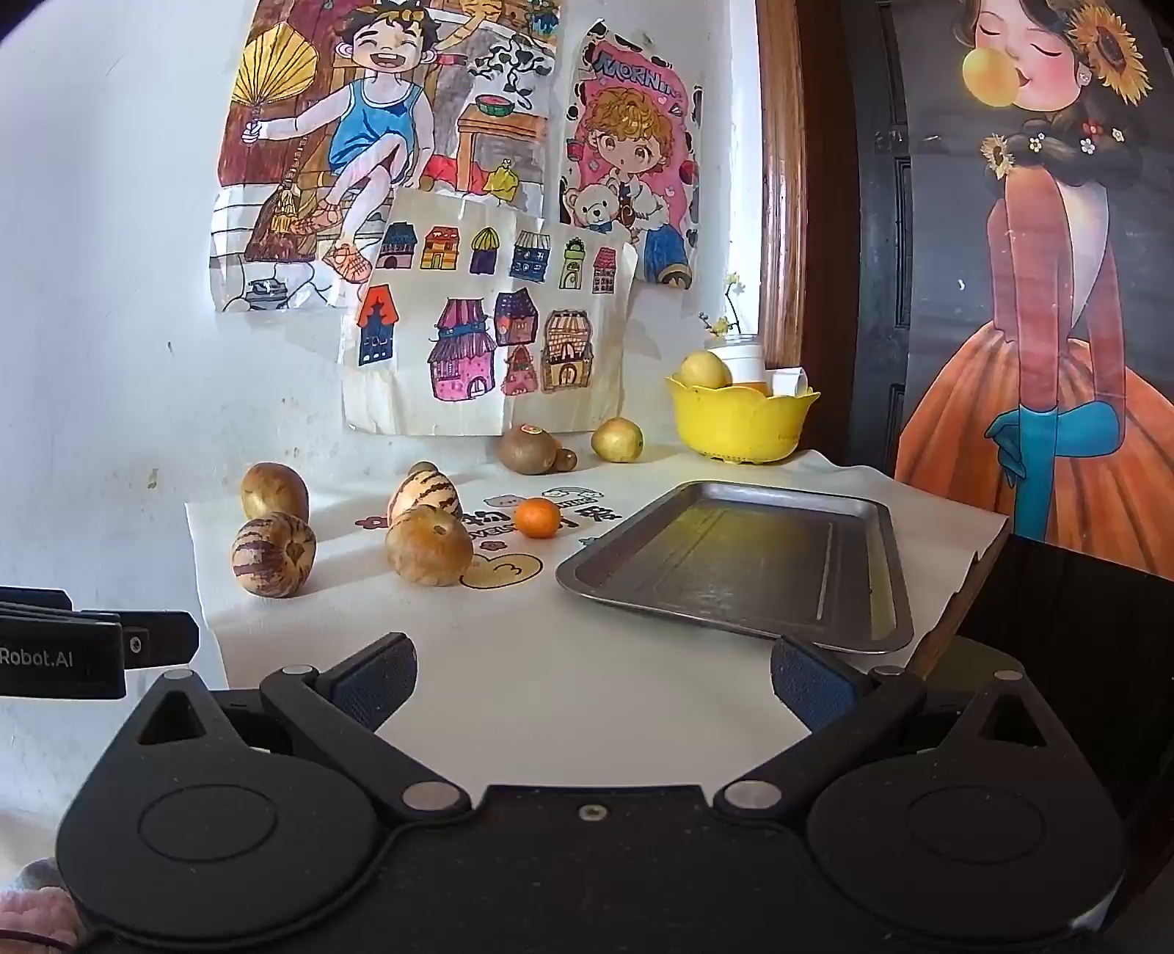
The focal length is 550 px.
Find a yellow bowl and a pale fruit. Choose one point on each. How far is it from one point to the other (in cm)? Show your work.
Yellow bowl: pixel (739, 425), depth ≈ 65.4 cm
Pale fruit: pixel (703, 369), depth ≈ 64.1 cm
Offset across the image ≈ 8.2 cm
Depth offset = 65.4 - 64.1 = 1.3 cm
Total distance = √(offset across the image² + depth offset²) = √(8.2² + 1.3²) = 8.3 cm
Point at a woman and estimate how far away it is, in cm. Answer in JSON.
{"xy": [1037, 425], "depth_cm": 67.1}
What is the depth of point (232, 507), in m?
0.409
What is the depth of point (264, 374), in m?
0.437
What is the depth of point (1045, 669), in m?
0.688
